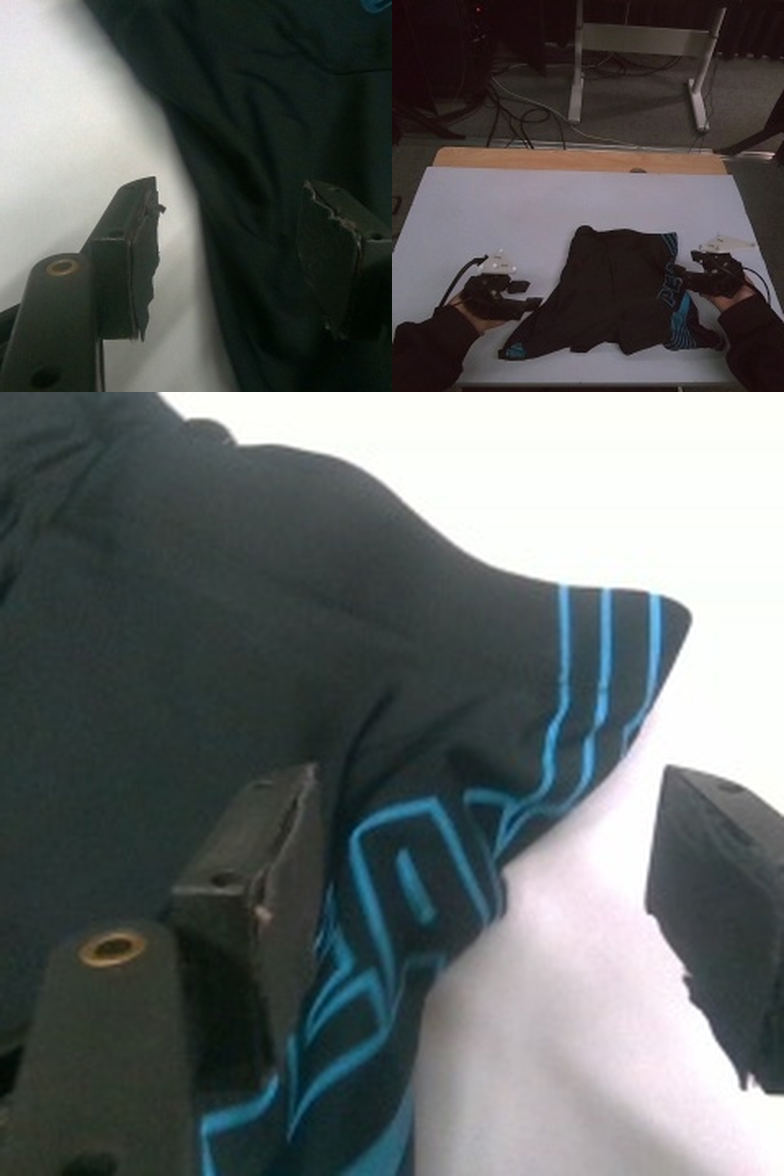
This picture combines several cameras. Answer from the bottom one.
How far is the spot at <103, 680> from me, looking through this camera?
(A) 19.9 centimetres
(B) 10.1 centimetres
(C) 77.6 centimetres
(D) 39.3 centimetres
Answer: A
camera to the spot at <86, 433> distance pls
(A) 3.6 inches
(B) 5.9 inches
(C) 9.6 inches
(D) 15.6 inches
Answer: C
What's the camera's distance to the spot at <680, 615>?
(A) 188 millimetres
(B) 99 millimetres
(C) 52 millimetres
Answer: A
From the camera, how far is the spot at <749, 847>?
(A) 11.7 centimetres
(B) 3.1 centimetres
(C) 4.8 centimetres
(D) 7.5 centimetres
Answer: D
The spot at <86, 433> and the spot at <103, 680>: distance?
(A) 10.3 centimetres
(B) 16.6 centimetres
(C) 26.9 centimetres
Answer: A
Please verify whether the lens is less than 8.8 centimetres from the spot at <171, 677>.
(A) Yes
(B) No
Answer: B
